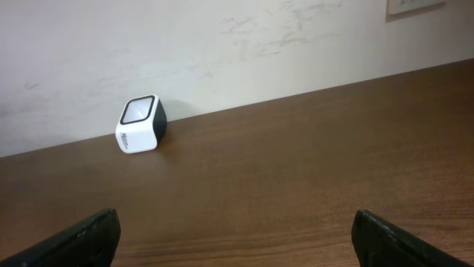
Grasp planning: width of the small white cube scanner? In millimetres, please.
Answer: 115
